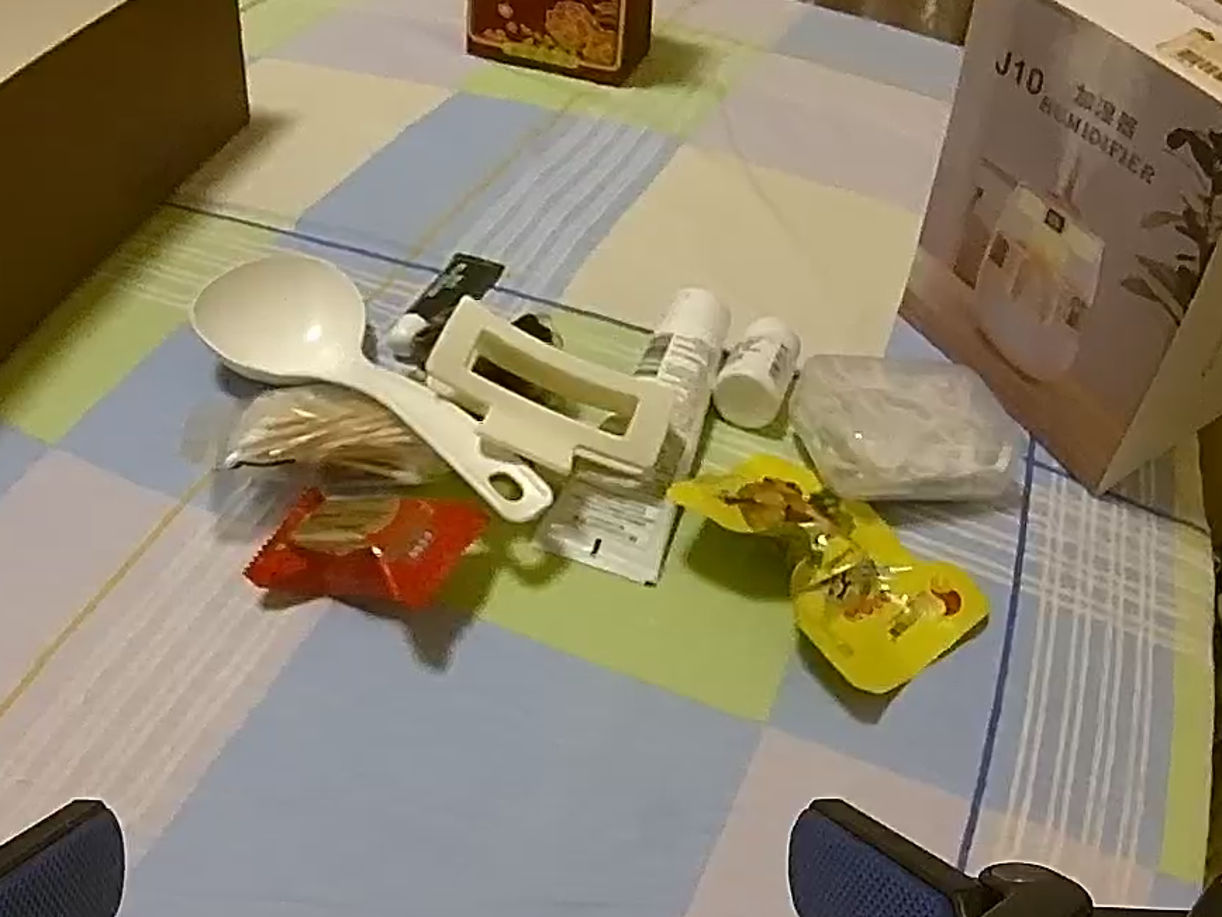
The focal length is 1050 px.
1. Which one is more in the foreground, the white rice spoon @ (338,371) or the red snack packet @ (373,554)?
The red snack packet is nearer the lens.
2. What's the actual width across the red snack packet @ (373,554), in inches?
Around 1.4 inches across.
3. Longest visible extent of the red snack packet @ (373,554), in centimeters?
I'd say 6.9 centimeters.
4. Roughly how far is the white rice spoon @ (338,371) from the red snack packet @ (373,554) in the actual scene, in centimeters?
Around 9.4 centimeters.
